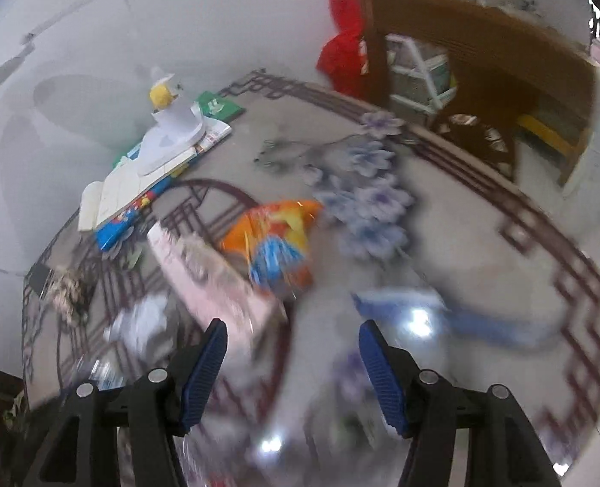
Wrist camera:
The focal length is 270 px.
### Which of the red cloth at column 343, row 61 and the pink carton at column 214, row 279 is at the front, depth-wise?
the pink carton

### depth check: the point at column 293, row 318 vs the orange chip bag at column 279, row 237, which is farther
the point at column 293, row 318

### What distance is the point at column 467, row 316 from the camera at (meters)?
0.186 m

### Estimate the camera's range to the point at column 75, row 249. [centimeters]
40.2 cm

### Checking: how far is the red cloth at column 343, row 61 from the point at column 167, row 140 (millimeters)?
593 mm

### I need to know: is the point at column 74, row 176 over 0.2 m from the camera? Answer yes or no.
yes

